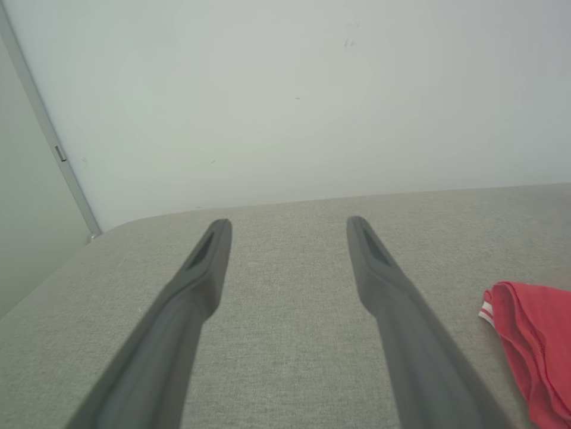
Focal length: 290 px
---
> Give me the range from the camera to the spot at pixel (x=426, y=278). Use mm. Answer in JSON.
{"value_mm": 292}
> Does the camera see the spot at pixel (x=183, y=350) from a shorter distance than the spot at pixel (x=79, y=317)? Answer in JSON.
{"value": true}
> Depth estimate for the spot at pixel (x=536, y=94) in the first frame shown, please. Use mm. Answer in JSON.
{"value_mm": 544}
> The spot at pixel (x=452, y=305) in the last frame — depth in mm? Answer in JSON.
{"value_mm": 258}
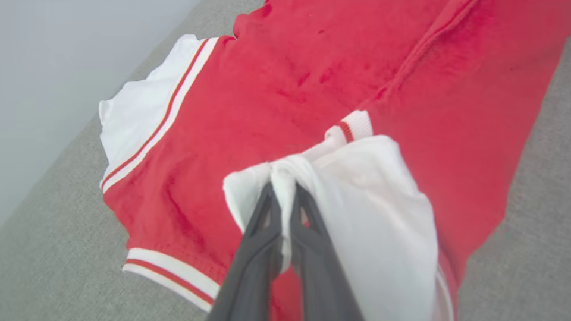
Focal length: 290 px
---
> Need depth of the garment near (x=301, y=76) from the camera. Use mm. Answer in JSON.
{"value_mm": 225}
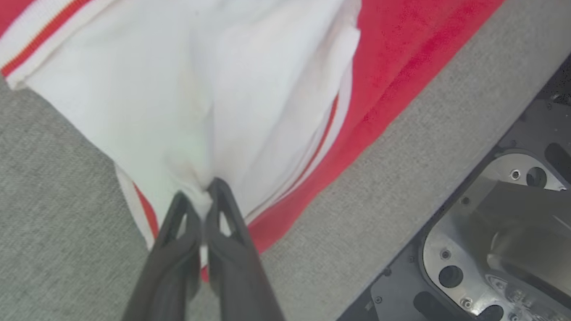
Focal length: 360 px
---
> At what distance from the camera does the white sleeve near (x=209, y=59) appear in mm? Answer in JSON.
{"value_mm": 127}
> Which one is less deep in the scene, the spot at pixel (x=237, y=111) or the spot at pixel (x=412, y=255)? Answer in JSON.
{"value": "spot at pixel (x=237, y=111)"}
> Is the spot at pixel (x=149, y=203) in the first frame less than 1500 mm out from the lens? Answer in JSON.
{"value": true}
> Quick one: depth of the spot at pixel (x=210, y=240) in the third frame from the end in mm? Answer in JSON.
{"value_mm": 97}
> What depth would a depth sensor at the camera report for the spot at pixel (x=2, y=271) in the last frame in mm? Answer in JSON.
{"value_mm": 138}
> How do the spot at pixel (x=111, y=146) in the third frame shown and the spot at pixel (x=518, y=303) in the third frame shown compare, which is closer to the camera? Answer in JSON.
{"value": "spot at pixel (x=111, y=146) in the third frame shown"}
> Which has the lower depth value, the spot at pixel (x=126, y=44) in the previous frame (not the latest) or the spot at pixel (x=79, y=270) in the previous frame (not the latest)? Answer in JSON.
{"value": "spot at pixel (x=79, y=270) in the previous frame (not the latest)"}
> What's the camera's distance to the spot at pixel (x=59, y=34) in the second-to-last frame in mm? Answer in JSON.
{"value_mm": 404}
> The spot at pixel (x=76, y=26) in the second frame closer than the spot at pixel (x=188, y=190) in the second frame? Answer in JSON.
{"value": false}
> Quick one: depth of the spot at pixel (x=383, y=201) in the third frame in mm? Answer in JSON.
{"value_mm": 189}
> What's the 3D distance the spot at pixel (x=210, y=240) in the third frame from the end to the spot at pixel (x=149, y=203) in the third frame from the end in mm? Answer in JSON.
{"value_mm": 729}
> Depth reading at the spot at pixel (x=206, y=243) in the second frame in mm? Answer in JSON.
{"value_mm": 186}
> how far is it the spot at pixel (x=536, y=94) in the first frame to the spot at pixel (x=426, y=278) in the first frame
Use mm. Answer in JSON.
{"value_mm": 549}
